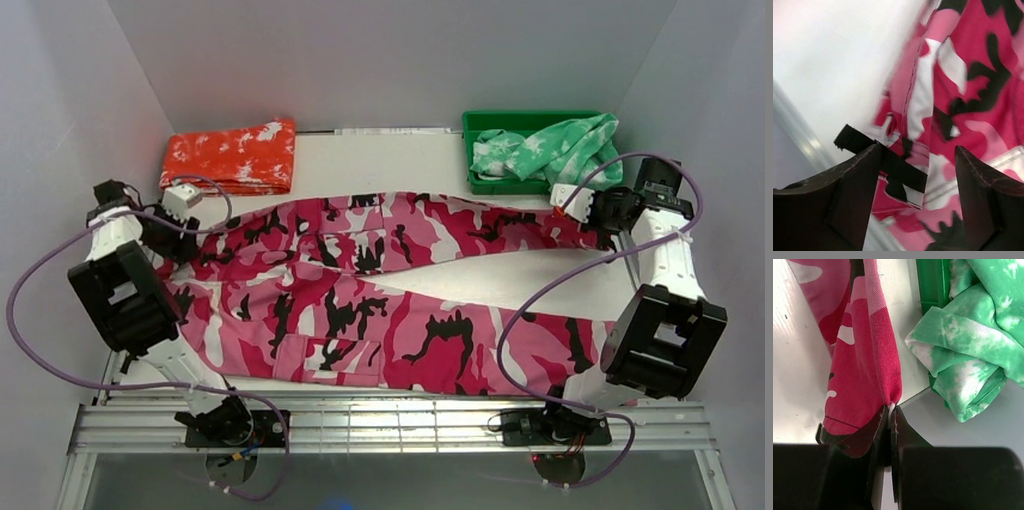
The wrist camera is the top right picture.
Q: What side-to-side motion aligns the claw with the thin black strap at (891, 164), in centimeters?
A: left by 1.9 centimeters
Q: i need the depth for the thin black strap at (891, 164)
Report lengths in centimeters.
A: approximately 15.0 centimeters
